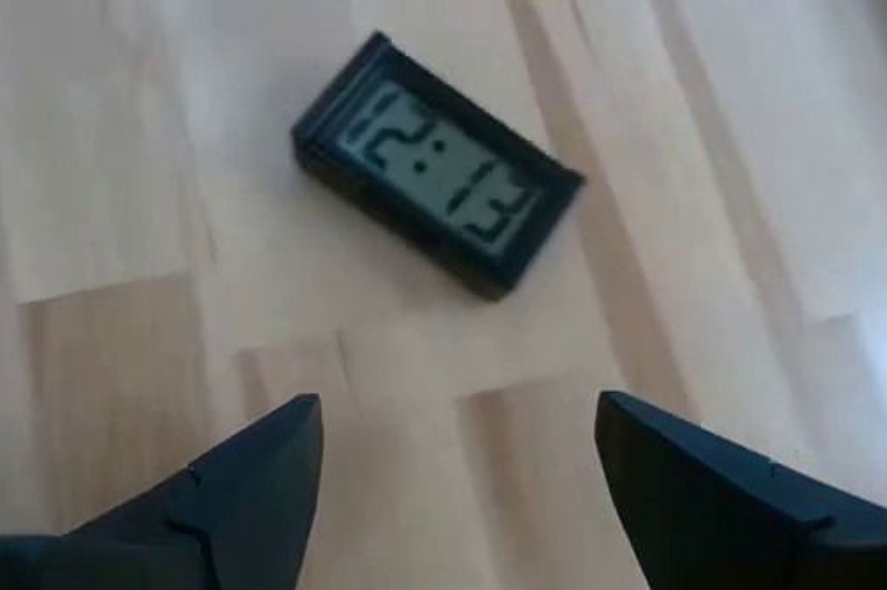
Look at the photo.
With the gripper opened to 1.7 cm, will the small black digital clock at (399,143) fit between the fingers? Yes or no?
No

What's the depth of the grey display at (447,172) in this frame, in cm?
Around 13.1 cm

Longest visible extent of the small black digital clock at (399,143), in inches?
Around 2.4 in

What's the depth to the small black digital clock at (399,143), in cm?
Around 13.1 cm

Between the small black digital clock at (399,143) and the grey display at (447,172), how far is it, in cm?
Around 1.3 cm

